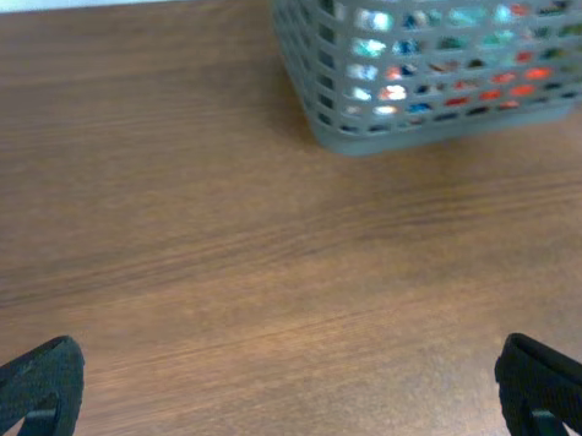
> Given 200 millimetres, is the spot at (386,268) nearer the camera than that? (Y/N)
N
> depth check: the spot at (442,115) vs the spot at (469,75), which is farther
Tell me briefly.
The spot at (442,115).
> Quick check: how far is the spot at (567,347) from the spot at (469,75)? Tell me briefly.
Best guess: 240 millimetres.
